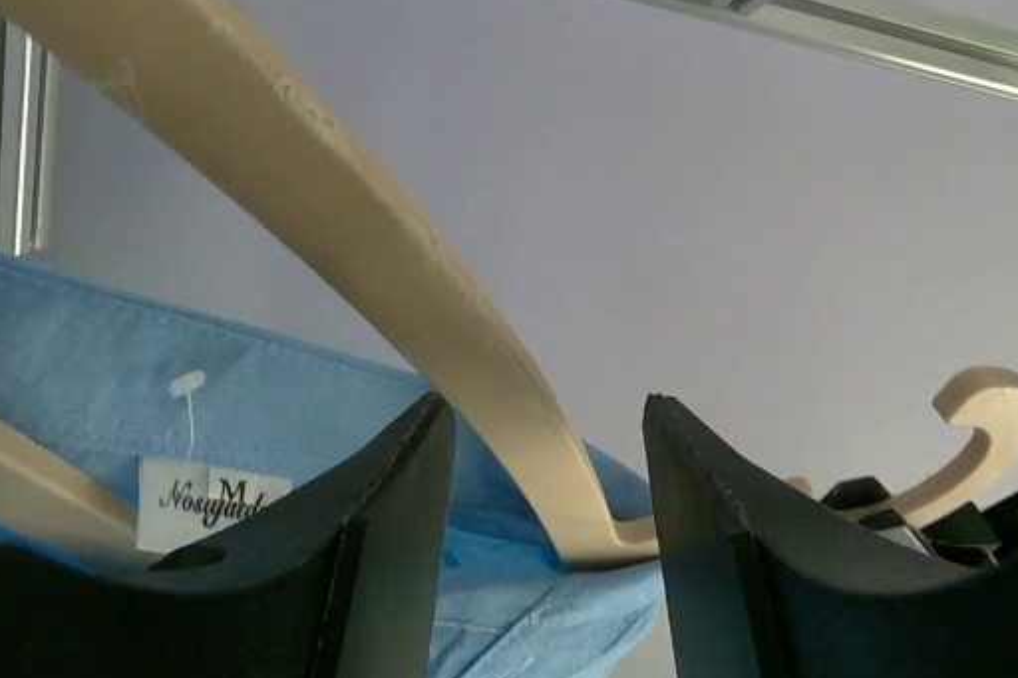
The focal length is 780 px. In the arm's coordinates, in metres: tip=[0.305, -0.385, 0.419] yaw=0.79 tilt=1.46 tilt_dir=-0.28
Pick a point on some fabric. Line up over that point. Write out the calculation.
Fabric: pixel (72, 358)
Going straight down, the gripper lands at: (133, 325)
Error right in the image ≈ -0.007 m
Error up in the image ≈ 0.004 m
Image right, in the arm's axes = (cos(yaw), sin(yaw)) = (cos(0.79), sin(0.79)) = (0.704, 0.710)
Image up, in the arm's axes = (-sin(yaw), cos(yaw)) = (-0.710, 0.704)
Move = error right · image right + error up · image up = -0.007 · (0.704, 0.710) + 0.004 · (-0.710, 0.704) = (-0.008, -0.002) m
Goal = tip + move = (0.305, -0.385) + (-0.008, -0.002) = (0.297, -0.387) m
Distance to move = √((-0.008)² + (-0.002)²) = 0.008 m
Lined up already (within 0.02 m)? 0.008 < 0.02, so yes
